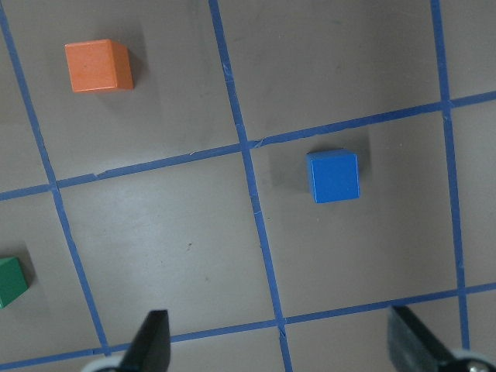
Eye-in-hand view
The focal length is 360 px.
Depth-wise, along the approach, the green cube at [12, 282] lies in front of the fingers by 288 mm.
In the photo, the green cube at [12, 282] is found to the left of the gripper.
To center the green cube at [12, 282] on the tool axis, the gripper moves 316 mm left and 98 mm down.
